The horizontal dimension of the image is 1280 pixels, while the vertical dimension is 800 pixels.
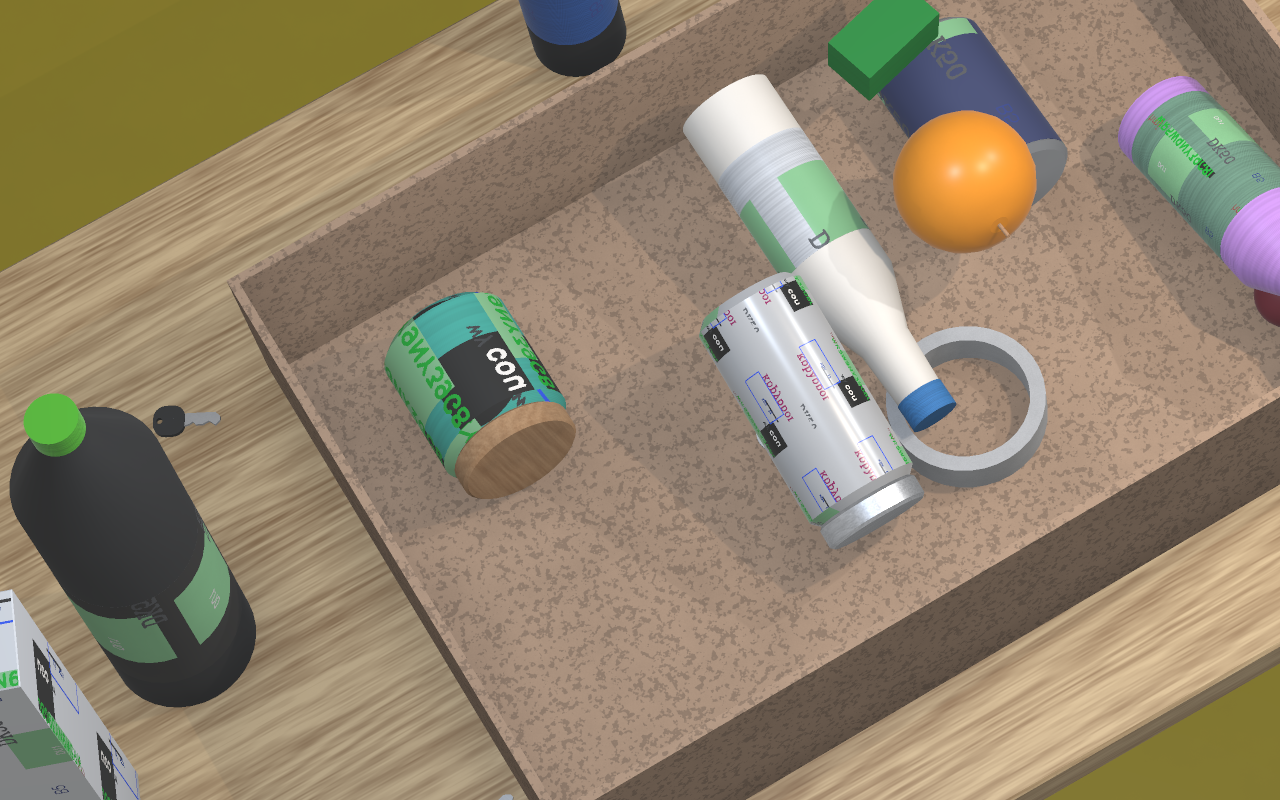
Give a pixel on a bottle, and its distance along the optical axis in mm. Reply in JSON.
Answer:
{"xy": [814, 235], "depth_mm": 2524}

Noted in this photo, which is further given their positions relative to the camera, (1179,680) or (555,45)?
(555,45)

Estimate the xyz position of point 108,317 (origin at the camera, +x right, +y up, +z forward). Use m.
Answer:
(-0.330, 0.051, 2.665)

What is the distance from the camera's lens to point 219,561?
8.114 ft

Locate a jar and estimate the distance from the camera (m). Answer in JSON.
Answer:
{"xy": [480, 394], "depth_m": 2.512}

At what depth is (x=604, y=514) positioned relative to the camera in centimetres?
255.9

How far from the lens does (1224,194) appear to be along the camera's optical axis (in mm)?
2495

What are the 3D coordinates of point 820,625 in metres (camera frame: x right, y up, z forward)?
(0.106, -0.132, 2.510)

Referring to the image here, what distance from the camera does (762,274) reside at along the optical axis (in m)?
2.614

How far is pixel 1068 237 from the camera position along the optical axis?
2.597 metres

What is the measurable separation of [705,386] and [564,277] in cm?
11.8

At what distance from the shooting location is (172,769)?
2.529m

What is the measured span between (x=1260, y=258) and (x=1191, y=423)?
0.116 meters

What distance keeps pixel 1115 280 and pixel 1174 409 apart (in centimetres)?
9.3

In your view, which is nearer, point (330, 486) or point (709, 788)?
point (709, 788)

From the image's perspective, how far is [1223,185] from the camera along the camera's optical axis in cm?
249.7

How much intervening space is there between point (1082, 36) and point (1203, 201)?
19.4cm

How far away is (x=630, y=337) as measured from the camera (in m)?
2.608
